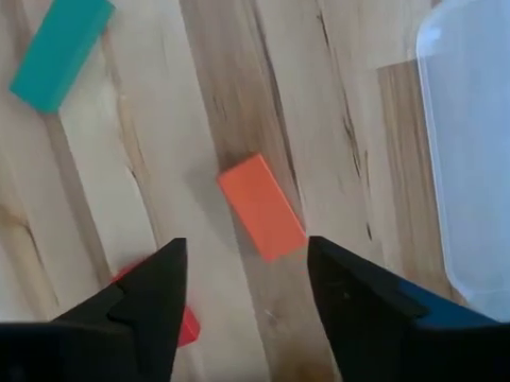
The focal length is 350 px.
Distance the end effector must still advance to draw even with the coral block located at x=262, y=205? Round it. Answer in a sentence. Projected onto the approach axis, the distance from the fingertips to the coral block located at x=262, y=205 comes to 0.09 metres.
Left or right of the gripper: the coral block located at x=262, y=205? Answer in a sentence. Compared with the jaws, the coral block located at x=262, y=205 is off to the right.
